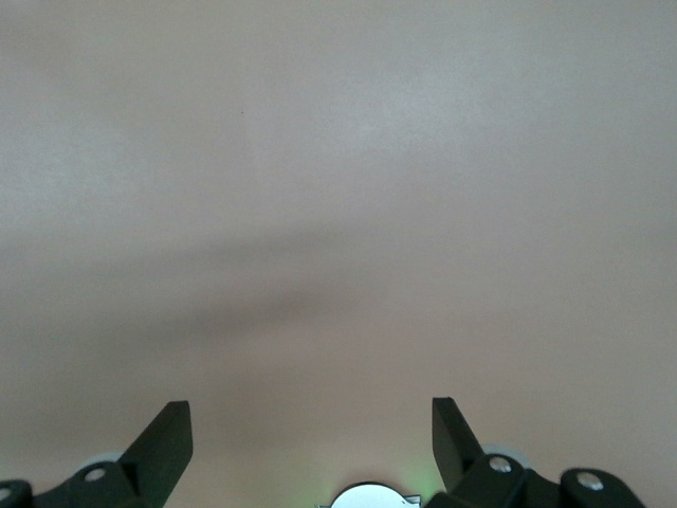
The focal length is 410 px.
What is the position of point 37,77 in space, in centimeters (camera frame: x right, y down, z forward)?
(-43.9, -25.7, 58.7)

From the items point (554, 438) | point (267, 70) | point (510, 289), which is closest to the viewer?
point (267, 70)

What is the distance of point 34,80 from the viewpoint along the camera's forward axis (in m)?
0.59

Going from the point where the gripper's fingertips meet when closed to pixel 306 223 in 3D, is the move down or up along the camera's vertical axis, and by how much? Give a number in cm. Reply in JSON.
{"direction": "up", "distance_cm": 10.8}

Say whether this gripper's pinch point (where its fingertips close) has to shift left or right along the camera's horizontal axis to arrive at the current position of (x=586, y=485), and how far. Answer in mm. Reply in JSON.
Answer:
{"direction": "right", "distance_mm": 67}

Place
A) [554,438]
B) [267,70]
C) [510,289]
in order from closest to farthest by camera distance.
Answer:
[267,70], [510,289], [554,438]

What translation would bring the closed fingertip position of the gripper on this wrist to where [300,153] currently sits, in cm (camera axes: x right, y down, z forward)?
(-4.8, -20.9, 43.8)

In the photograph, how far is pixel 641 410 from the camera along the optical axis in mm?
677

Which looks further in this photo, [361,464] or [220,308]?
[361,464]

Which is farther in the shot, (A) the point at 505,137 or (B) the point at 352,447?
(B) the point at 352,447

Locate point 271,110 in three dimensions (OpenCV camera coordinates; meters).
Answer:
(-0.101, -0.210, 0.591)

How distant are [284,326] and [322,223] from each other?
0.18 metres

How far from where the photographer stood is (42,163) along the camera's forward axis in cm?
61.1

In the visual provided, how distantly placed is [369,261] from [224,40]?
38.0 centimetres

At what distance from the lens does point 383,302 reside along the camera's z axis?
647 mm

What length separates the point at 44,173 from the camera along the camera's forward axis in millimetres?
614

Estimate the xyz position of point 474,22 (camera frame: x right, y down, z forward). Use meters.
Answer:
(0.183, -0.321, 0.558)

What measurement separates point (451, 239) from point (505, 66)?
0.26 meters

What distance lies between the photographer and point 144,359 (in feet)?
2.21

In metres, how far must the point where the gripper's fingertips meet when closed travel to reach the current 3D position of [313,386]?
0.54

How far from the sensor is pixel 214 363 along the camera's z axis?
67.5cm

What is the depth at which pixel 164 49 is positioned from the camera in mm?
575

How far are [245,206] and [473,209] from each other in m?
0.34

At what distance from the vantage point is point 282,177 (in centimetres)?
60.9

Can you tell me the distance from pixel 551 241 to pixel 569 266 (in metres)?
0.05

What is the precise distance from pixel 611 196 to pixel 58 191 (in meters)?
0.83

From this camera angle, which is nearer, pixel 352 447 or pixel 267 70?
pixel 267 70
